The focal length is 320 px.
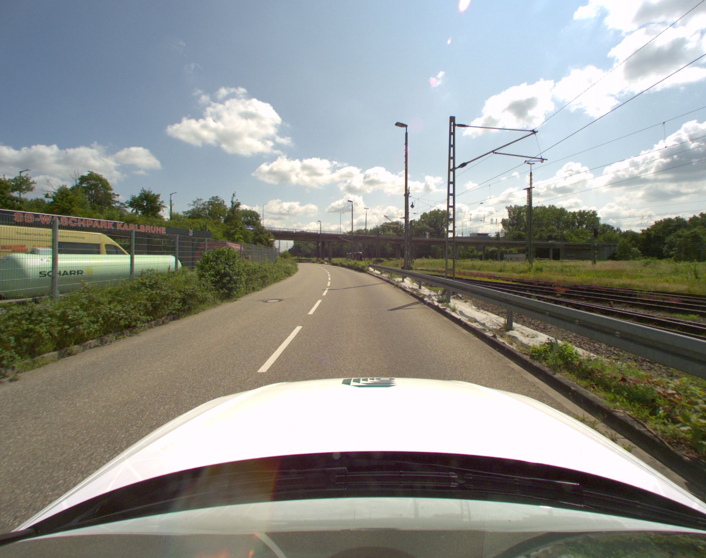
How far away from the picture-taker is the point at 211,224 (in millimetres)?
66797

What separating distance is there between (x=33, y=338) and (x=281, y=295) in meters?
8.56

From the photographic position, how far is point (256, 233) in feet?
242

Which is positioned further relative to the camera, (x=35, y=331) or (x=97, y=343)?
(x=97, y=343)

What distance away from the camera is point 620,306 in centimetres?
1118

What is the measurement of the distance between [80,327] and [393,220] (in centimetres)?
3980

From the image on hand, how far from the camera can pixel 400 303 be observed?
10.6 metres

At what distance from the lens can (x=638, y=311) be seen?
10.1m

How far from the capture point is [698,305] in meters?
10.9

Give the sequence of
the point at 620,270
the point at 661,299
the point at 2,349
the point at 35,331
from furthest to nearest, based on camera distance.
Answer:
the point at 620,270 → the point at 661,299 → the point at 35,331 → the point at 2,349

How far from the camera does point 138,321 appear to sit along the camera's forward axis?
721 centimetres

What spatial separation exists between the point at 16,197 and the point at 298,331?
4912 centimetres

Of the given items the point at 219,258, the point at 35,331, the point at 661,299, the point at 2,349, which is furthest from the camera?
the point at 661,299

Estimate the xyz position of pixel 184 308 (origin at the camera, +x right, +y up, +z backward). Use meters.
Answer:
(-4.74, -0.79, -9.33)

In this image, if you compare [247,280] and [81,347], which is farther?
[247,280]

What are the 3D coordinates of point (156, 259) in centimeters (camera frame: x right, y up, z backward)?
(-764, 79, -1280)

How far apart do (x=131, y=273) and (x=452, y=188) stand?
1249 centimetres

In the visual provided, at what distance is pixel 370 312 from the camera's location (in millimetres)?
8819

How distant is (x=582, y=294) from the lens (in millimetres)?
15096

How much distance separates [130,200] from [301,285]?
67910 mm

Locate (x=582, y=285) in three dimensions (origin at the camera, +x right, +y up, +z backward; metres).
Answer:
(14.11, -0.37, -19.43)

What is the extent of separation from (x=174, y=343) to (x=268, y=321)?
2.26m

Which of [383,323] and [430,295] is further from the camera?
[430,295]
